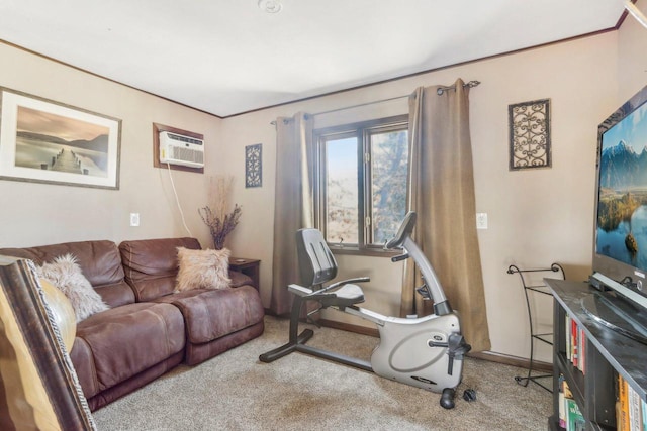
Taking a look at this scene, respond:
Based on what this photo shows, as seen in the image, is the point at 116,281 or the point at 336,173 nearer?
the point at 116,281

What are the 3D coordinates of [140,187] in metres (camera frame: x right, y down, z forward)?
(-1.85, -0.29, 3.06)

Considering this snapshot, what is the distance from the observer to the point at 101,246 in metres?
2.58

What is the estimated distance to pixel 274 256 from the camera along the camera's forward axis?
329 centimetres

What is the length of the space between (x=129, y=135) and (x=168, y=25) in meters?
1.36

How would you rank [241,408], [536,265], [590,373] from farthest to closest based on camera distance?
[536,265]
[241,408]
[590,373]

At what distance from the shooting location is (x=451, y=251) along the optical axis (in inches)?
96.1

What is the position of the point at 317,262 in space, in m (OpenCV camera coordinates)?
(-0.05, 0.40, 2.52)

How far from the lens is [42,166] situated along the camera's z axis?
240cm

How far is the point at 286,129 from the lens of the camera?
3316 mm

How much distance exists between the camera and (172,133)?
10.8 feet

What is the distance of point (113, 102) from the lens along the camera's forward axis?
2848 mm

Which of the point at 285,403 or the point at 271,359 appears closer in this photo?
the point at 285,403

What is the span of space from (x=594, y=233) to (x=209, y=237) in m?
3.57

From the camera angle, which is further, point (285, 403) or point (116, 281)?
point (116, 281)

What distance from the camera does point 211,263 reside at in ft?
9.36

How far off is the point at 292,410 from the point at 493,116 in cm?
257

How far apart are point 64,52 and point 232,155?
1796 mm

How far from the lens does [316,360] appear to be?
2.42 metres

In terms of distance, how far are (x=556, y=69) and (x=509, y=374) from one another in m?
2.28

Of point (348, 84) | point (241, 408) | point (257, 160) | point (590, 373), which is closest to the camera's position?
point (590, 373)

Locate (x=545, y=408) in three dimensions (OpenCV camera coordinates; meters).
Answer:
(1.34, 1.17, 1.83)

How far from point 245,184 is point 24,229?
2.00 metres
